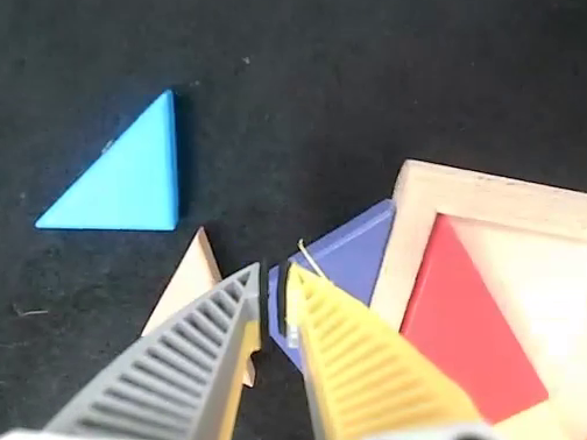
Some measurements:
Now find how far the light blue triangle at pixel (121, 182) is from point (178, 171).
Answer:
Close to 0.6 inches.
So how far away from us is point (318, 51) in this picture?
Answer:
Its depth is about 4.8 inches.
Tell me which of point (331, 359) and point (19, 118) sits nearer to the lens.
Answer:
Closer: point (331, 359)
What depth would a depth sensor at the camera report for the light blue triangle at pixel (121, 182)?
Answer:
5.0 inches.
